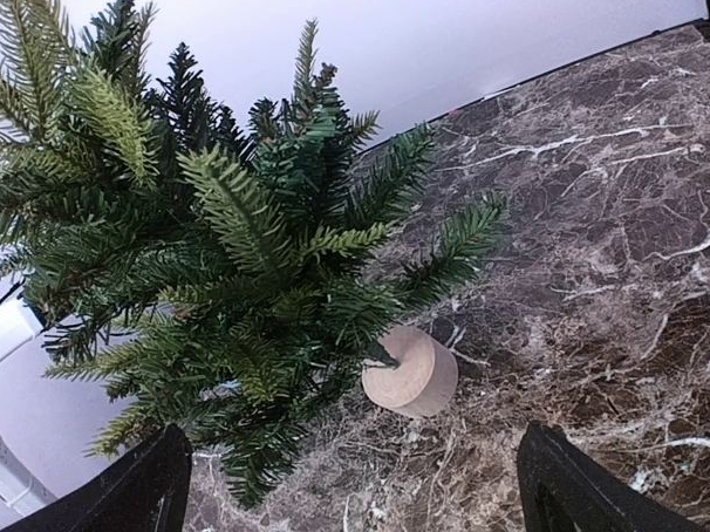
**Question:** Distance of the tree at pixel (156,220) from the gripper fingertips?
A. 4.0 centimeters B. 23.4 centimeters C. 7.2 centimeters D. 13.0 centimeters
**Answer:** D

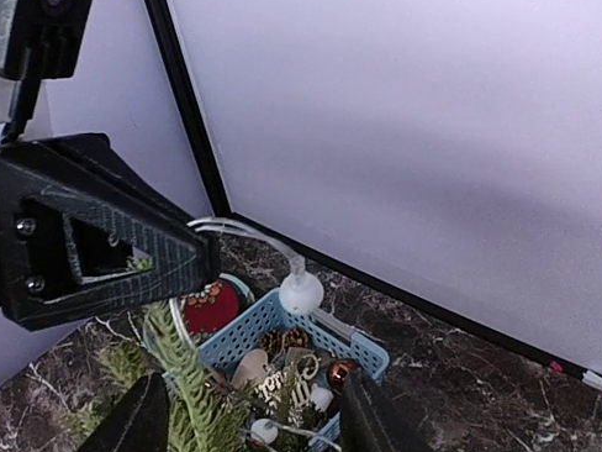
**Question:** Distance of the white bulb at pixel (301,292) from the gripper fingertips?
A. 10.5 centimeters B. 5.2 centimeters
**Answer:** B

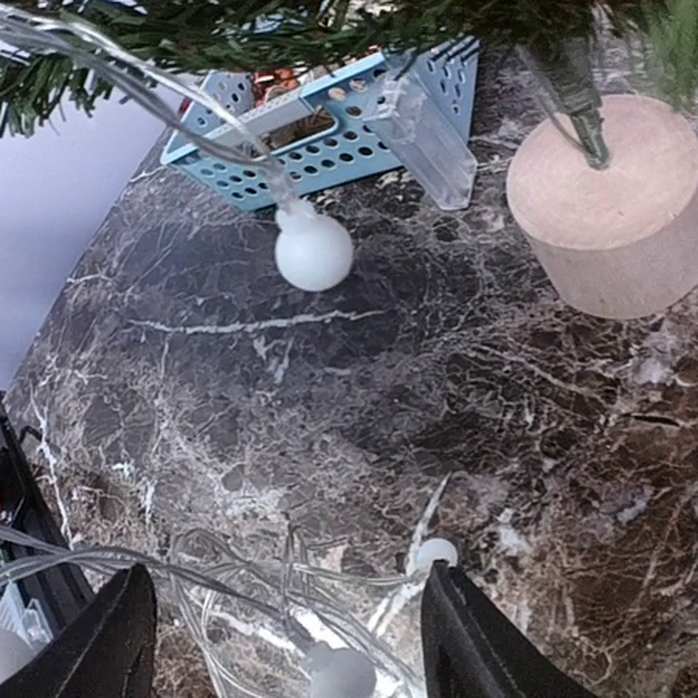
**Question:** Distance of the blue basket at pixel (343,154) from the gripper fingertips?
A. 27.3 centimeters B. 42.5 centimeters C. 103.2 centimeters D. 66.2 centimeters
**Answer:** A

